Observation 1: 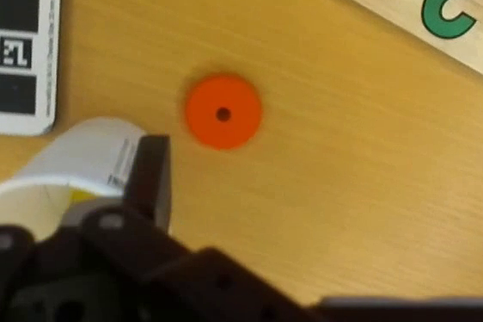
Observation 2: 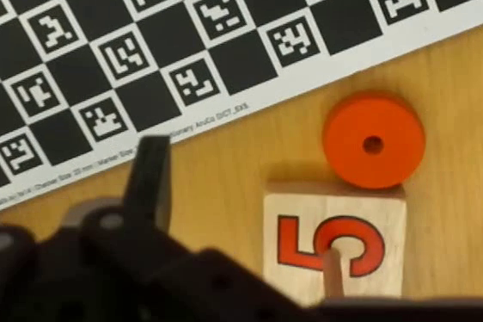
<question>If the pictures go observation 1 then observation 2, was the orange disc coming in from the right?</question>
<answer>no</answer>
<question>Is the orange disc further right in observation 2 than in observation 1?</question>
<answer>yes</answer>
